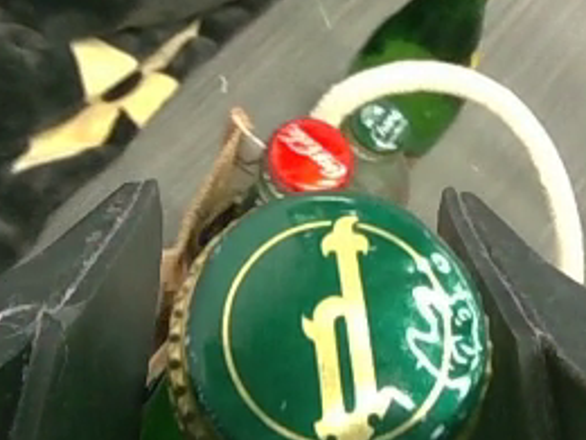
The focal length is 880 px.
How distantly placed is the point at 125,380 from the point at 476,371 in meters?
0.05

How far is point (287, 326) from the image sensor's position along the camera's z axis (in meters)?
0.09

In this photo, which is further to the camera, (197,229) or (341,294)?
(197,229)

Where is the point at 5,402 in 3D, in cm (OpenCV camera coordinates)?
(-2.3, 1.4, 7.3)

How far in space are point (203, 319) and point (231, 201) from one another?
259 millimetres

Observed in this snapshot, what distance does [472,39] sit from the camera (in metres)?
0.43

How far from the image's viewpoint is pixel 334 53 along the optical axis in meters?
0.58

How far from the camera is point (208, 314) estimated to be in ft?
0.32

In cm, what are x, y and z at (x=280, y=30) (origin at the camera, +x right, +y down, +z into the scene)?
(-0.8, -12.5, 57.3)

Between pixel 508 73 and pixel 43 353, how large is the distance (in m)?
0.55

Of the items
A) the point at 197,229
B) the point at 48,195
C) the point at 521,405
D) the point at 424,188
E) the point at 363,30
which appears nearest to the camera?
the point at 521,405

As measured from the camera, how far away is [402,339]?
0.09m

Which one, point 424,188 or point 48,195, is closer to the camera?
point 48,195

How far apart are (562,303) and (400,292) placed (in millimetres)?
18

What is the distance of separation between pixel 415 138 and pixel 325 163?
242 mm

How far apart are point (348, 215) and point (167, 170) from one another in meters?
0.43

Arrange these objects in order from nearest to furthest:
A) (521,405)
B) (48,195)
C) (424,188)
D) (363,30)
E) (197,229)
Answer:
(521,405) → (197,229) → (48,195) → (424,188) → (363,30)

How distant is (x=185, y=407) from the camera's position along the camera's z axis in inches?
3.83

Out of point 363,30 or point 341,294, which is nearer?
point 341,294

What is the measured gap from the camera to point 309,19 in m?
0.58

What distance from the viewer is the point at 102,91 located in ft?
1.61

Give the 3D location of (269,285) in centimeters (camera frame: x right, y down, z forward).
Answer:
(-0.2, 0.7, 9.5)

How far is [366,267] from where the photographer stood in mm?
94
